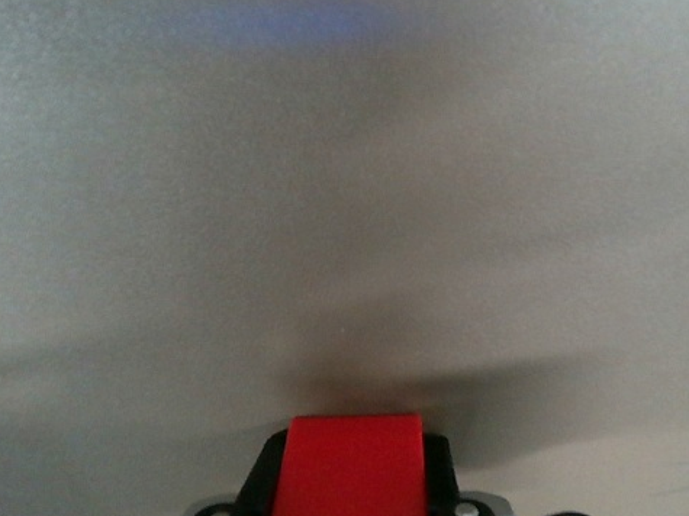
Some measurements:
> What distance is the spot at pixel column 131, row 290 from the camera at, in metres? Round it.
About 0.14 metres
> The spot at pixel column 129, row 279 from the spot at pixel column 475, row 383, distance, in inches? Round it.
About 3 inches
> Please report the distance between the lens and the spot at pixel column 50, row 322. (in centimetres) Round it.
About 14 centimetres
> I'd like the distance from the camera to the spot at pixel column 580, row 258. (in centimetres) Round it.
About 12 centimetres
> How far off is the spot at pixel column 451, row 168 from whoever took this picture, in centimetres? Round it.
About 12 centimetres
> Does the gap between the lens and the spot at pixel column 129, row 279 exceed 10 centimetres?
Yes
